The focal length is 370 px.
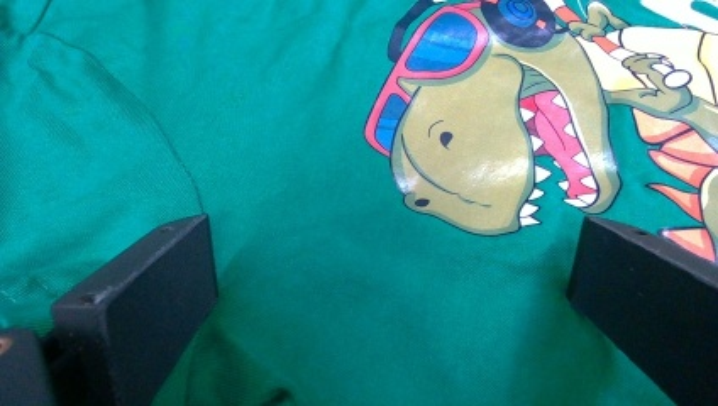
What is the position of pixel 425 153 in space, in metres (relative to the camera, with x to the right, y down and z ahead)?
(0.021, -0.016, 0.114)

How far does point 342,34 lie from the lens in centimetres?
13.9

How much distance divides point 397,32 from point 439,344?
11.1cm

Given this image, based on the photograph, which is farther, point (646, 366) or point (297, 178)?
point (297, 178)

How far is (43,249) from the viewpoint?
0.095 metres

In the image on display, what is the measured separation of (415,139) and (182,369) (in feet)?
0.289

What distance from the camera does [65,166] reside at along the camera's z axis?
10.9 cm

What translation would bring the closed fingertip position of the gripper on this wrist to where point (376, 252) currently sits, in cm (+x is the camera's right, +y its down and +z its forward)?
(-0.5, 0.6, -1.4)

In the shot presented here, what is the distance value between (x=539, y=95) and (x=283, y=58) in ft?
0.297

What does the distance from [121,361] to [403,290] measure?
0.204 feet

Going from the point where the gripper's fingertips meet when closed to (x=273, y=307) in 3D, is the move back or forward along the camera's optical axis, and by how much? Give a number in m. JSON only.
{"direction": "back", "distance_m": 0.021}

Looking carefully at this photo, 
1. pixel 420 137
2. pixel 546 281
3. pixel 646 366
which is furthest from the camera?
pixel 420 137

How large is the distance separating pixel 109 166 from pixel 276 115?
52mm

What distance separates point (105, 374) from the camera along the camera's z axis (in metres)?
0.051

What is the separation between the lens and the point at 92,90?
12.2 cm

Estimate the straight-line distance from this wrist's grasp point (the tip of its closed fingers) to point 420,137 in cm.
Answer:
3.0

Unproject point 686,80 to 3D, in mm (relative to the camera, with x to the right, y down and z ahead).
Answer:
(114, -43, 127)

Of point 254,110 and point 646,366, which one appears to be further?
point 254,110

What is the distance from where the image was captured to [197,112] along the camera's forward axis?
0.393 feet

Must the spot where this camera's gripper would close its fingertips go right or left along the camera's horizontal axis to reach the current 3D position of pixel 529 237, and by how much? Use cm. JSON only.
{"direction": "right", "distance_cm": 3.7}

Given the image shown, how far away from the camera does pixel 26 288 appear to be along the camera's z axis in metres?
0.087

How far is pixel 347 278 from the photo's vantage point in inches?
3.78

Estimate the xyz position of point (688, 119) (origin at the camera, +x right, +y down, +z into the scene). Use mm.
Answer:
(108, -28, 120)

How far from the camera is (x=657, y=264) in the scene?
0.211 ft

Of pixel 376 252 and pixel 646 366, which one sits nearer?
pixel 646 366

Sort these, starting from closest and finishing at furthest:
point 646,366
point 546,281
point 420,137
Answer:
1. point 646,366
2. point 546,281
3. point 420,137

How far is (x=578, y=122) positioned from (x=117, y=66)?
0.160 metres
